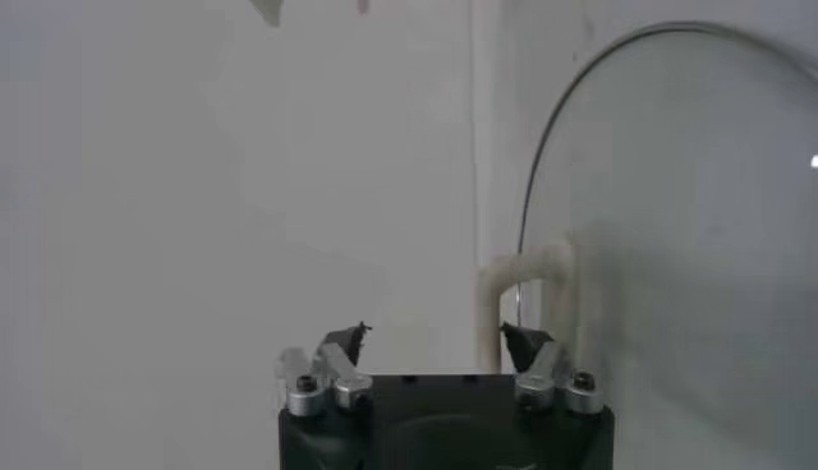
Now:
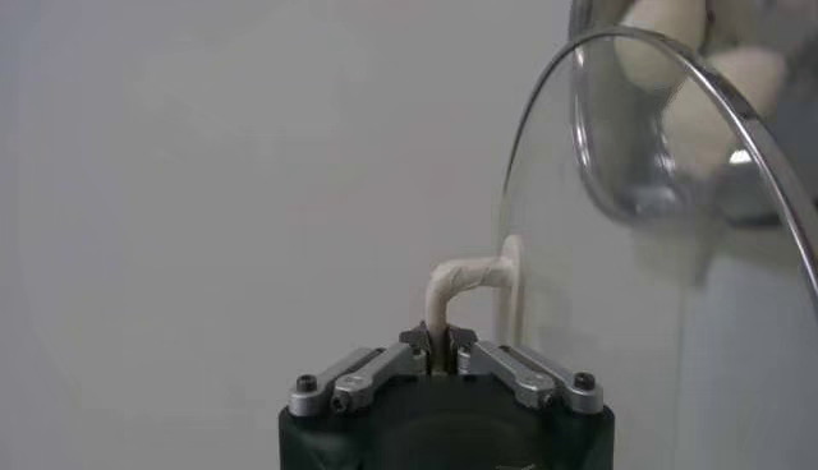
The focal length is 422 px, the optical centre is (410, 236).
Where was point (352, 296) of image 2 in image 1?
[101, 187]
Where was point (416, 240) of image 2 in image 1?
[169, 118]
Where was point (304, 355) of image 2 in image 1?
[50, 259]
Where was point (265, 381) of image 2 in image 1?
[3, 294]
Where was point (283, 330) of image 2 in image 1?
[20, 231]
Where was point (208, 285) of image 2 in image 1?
out of view
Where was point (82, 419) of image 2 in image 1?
out of view
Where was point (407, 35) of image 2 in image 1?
out of view
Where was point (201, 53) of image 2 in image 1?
out of view
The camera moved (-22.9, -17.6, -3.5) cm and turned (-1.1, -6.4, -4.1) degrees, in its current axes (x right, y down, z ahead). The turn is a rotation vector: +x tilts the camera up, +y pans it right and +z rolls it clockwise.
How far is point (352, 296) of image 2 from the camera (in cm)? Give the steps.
Match in image 1: (101, 187)
Lens distortion: small
With the camera's turn undone = (101, 187) rotated by (1.1, 6.4, 4.1) degrees = (172, 164)
Shift in x = 172 - 352 = -180 px
Pixels from centre = 172 - 410 = -238 px
Depth = (focal length × move right - pixels from centre × move ahead) / shift = (422 × (-22.9) - (-238) × (-3.5)) / (-180) = (-9663.8 - 833) / (-180) = -10496.8 / (-180) = 58.3 cm
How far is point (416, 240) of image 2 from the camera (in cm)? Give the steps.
Match in image 1: (169, 118)
Lens distortion: small
With the camera's turn undone = (169, 118) rotated by (1.1, 6.4, 4.1) degrees = (235, 101)
Shift in x = 235 - 416 = -181 px
Pixels from centre = 235 - 410 = -175 px
Depth = (focal length × move right - pixels from centre × move ahead) / shift = (422 × (-22.9) - (-175) × (-3.5)) / (-181) = (-9663.8 - 612.5) / (-181) = -10276.3 / (-181) = 56.8 cm
